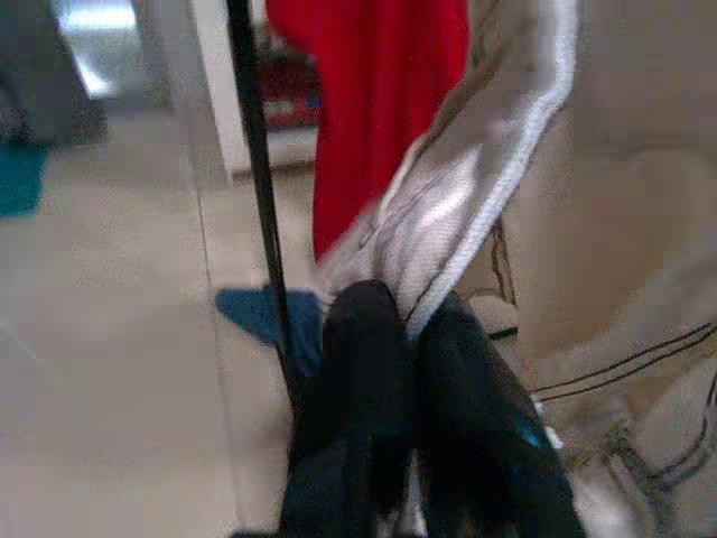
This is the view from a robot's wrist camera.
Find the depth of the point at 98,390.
85.1 centimeters
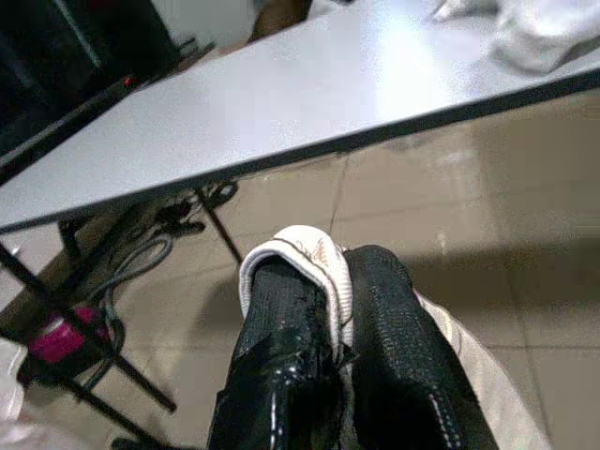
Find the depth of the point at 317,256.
7.8 centimeters
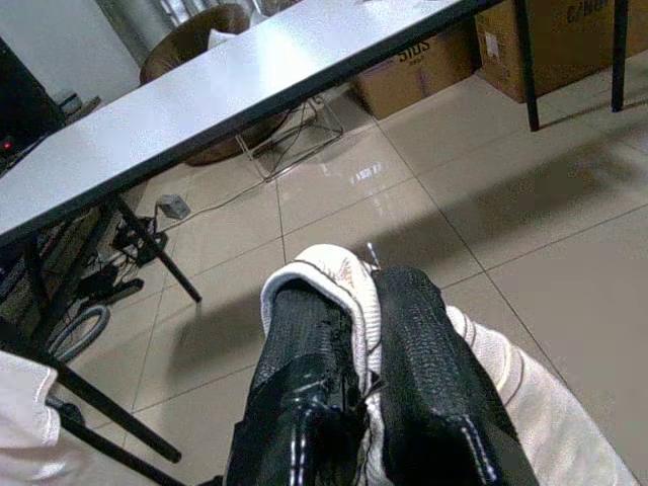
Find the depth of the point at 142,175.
54.9 centimeters
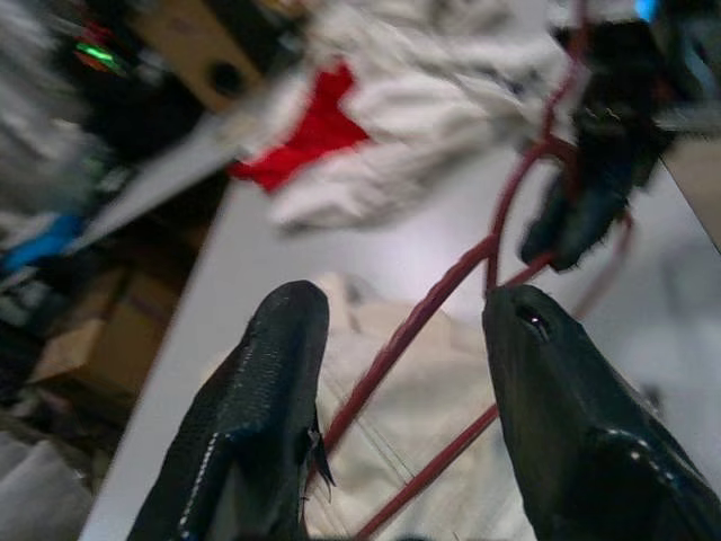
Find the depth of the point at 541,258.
24.6 centimeters
